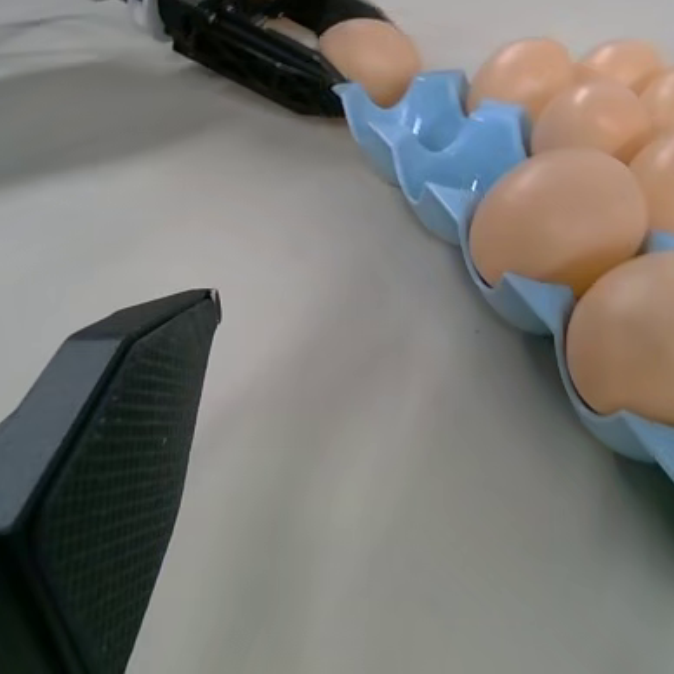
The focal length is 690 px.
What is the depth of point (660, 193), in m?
0.20
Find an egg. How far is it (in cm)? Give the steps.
Pixel: (563, 218)
Edge pixels: (477, 209), (644, 229)
Size in pixels = sqrt((644 - 477)**2 + (229 - 209)**2) = 168 px
True size ~ 4.6 cm
Distance from the camera = focal length * true size / size in pixels = 690 * 4.6 / 168 = 18.9 cm
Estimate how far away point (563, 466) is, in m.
0.17
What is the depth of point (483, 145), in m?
0.25
